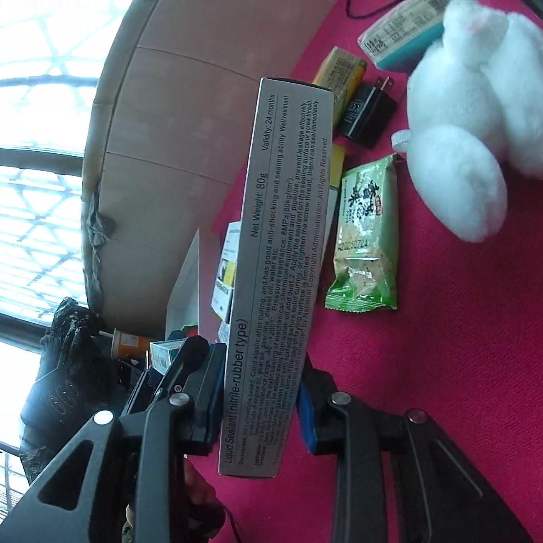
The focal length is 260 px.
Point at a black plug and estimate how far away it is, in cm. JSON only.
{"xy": [367, 111], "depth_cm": 12.7}
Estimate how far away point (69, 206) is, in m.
0.63
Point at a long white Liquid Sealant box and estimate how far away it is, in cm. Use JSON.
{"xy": [284, 259], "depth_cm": 8.3}
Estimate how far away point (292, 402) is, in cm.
9.2
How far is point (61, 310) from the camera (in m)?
0.60
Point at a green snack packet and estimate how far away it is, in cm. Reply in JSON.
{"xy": [367, 238], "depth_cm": 12.8}
